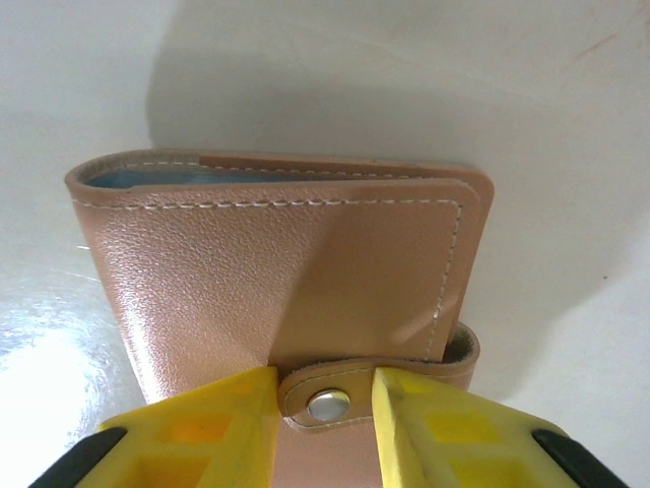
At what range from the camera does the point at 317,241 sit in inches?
2.80

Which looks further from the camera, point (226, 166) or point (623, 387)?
point (623, 387)

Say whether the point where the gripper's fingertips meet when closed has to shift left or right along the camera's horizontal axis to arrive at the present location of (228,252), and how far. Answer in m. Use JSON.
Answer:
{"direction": "left", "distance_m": 0.018}

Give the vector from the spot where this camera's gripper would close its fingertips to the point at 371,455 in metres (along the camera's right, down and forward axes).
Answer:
(0.011, 0.022, 0.010)

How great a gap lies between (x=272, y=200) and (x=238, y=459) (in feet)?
0.130

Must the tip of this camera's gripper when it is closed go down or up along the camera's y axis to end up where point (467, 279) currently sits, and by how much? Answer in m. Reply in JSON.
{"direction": "up", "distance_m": 0.027}

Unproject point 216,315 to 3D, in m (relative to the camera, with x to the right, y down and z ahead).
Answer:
(-0.021, 0.014, 0.079)

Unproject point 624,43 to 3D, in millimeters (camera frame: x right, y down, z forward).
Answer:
(49, -33, 65)

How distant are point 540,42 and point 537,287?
0.177 feet

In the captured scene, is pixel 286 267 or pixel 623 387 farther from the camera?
pixel 623 387

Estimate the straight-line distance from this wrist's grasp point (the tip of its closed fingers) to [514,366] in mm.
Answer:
54

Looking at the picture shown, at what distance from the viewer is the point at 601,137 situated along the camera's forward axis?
74 mm

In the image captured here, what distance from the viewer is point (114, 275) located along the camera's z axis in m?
0.074

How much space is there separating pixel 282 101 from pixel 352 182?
2.1cm

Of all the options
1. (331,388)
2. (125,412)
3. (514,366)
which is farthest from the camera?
(125,412)

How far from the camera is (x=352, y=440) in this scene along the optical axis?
0.099 meters

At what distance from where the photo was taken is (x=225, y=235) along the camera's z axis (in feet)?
0.228

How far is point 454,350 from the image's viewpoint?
93 millimetres

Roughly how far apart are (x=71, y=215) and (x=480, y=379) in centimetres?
11.4

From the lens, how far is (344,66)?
0.227 ft

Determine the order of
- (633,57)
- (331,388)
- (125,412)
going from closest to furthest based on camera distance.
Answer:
(633,57) → (331,388) → (125,412)

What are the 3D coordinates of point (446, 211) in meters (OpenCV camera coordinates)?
(0.022, -0.006, 0.070)

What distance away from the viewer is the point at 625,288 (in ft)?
0.303

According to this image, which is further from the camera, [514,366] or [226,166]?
[514,366]

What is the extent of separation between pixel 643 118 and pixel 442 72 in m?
0.038

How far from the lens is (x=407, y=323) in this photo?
8.2 centimetres

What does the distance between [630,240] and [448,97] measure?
5.3 centimetres
